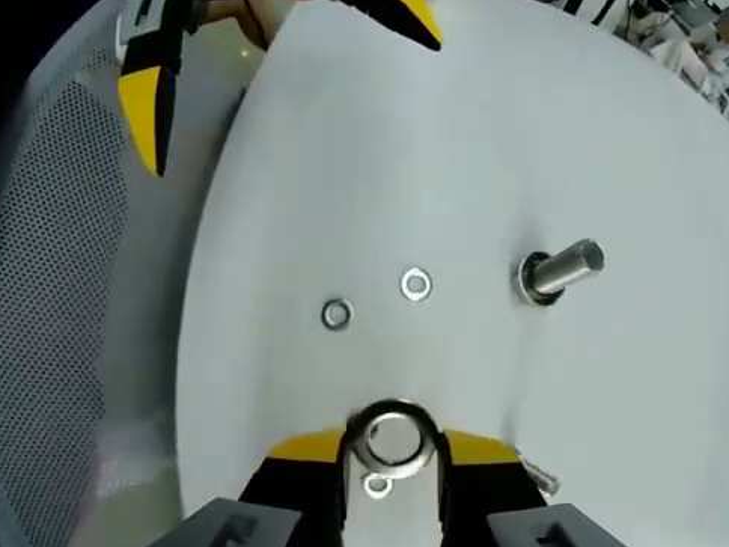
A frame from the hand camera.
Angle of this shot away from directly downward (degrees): 14
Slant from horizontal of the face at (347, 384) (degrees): 0
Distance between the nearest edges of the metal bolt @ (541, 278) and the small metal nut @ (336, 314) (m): 0.099
